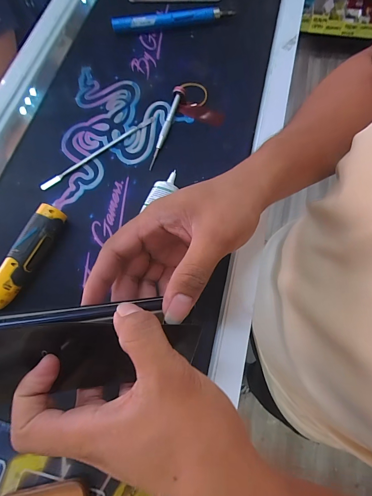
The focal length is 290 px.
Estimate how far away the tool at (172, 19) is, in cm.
42.9
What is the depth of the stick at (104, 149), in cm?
35.7
